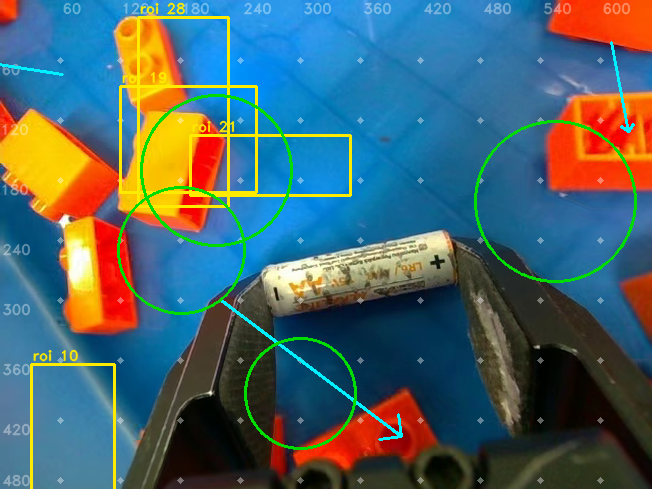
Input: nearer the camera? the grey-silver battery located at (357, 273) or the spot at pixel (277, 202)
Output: grey-silver battery located at (357, 273)
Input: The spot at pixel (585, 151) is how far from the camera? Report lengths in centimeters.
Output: 9.8
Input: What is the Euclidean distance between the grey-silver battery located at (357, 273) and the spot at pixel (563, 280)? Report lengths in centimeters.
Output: 5.6
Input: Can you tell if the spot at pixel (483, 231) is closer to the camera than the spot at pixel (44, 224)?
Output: Yes
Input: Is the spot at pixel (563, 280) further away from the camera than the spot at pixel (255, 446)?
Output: Yes
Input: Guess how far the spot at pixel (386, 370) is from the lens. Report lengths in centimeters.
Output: 10.5
